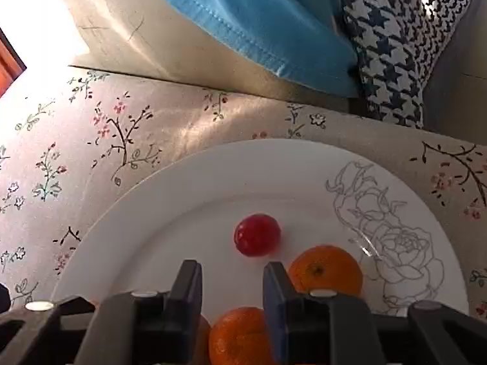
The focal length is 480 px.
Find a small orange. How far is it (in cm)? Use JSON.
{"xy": [238, 341], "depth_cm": 18.0}
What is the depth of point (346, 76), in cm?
30.6
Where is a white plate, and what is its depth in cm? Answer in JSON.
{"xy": [324, 193], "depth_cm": 23.1}
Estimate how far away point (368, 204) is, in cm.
21.7
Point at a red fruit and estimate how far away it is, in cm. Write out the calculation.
Location: (256, 237)
Edges: (234, 244), (279, 226)
Size in pixels = √((279 - 234)² + (244 - 226)²) = 48 px
Physical size ≈ 2.2 cm
Depth = focal length × physical size / size in pixels = 480 × 2.2 / 48 = 22.0 cm
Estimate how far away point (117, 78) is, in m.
0.358
